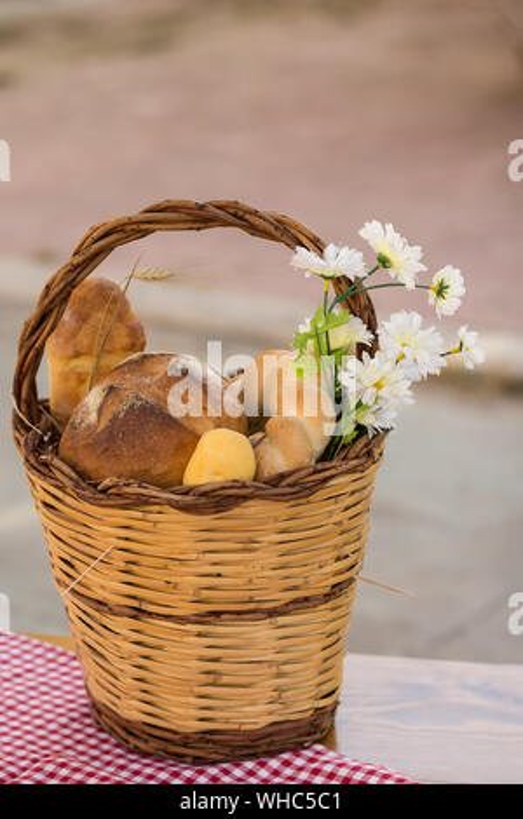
Estimate how far from the lens the white daisy flower at column 330, row 262 is.
1.19 m.
what's the real distance the wicker basket at column 197, row 556 to the round bread loaf at column 147, row 420
0.12 m.
Work out how far the basket handle at column 131, row 234 is from the camera's viewpoint.
1.25 m.
Let me know the depth of the wicker basket at column 197, row 556.
1.17 m.
For the log: distance between the white daisy flower at column 330, row 262 and the yellow bread roll at column 220, row 459?
0.18 m.
Where along the depth axis is the yellow bread roll at column 220, row 459, counting from the camera?
1.16 m.
